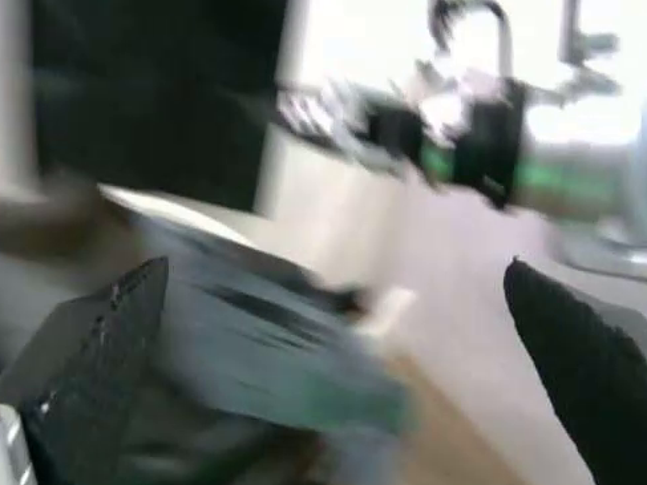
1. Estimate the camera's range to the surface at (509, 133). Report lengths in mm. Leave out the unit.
305
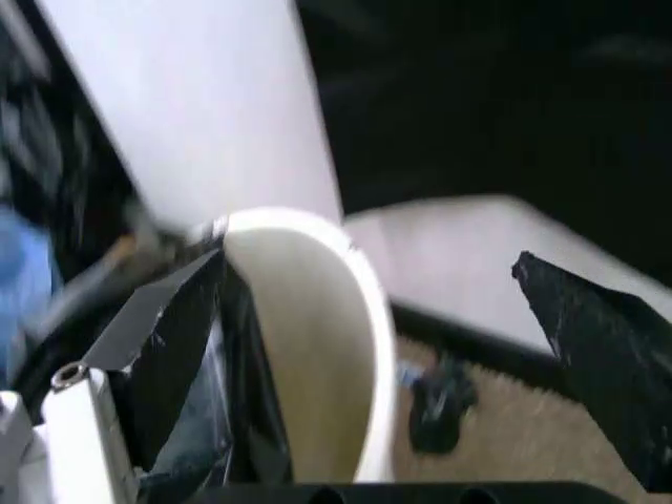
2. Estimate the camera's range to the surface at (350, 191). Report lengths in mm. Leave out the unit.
371
